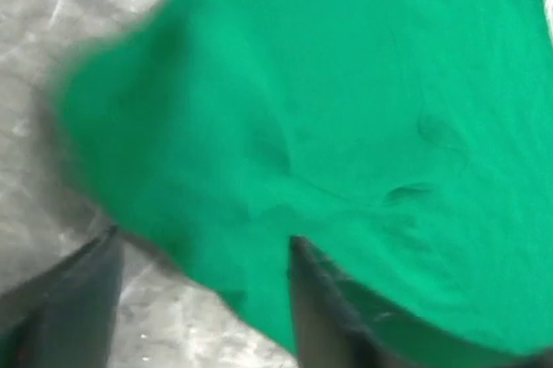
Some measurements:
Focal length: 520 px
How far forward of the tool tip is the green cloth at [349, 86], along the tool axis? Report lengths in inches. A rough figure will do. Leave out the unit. 6
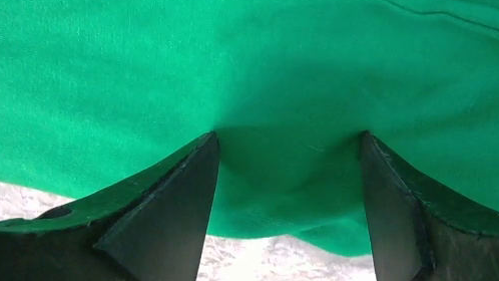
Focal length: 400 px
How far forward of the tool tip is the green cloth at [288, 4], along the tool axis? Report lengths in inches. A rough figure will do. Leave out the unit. 1
